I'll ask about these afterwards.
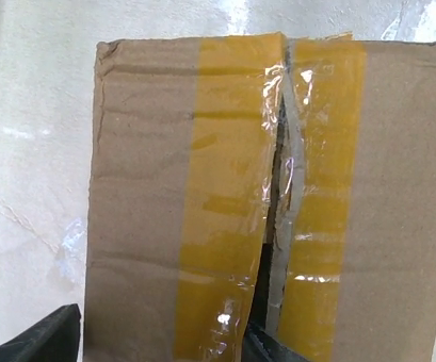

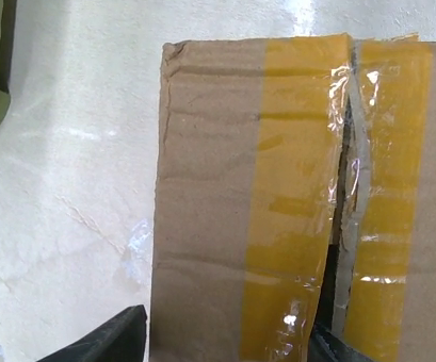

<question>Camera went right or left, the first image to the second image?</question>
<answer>Left</answer>
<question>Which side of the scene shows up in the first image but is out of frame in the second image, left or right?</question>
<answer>Right</answer>
